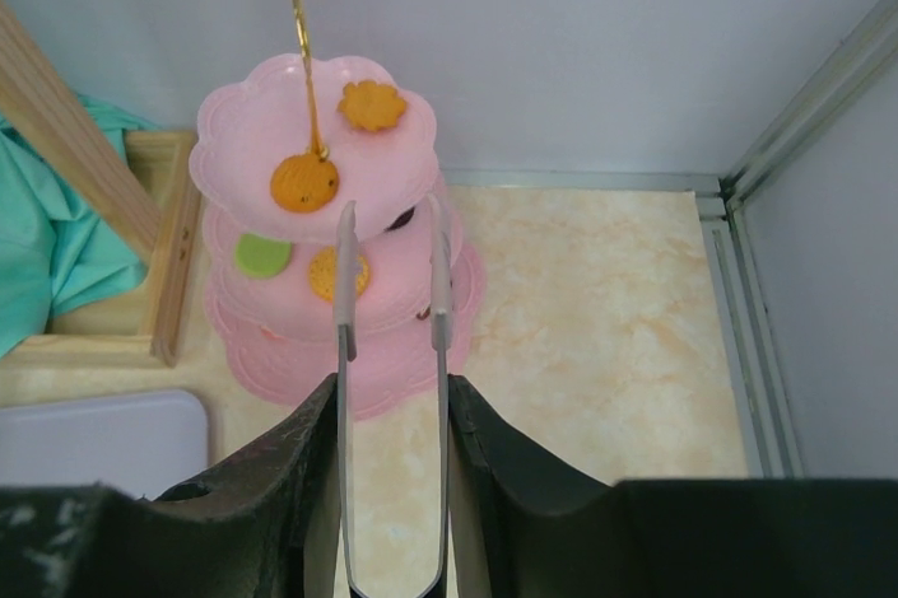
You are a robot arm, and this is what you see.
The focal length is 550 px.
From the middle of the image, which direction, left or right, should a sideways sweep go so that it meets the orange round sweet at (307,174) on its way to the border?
left
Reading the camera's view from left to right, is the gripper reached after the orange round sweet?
yes
